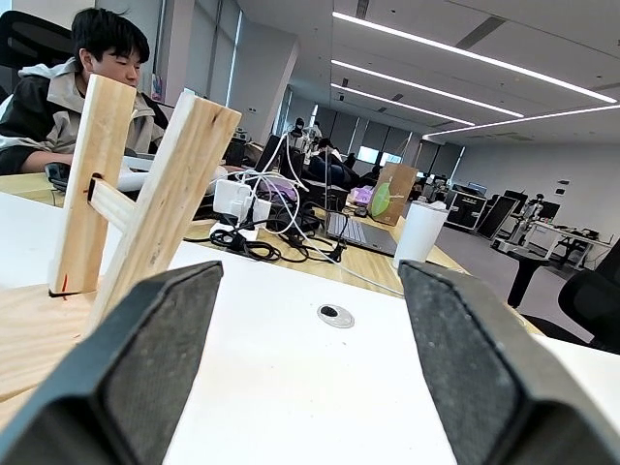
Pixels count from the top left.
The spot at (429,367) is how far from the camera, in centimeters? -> Roughly 8 centimeters.
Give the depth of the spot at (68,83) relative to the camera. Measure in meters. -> I'd estimate 0.95 meters.
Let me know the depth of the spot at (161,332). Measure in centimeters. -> Roughly 7 centimeters.
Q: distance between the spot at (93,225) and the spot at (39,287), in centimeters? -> That's roughly 8 centimeters.
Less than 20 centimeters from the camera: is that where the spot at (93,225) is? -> no
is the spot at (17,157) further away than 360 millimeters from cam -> yes
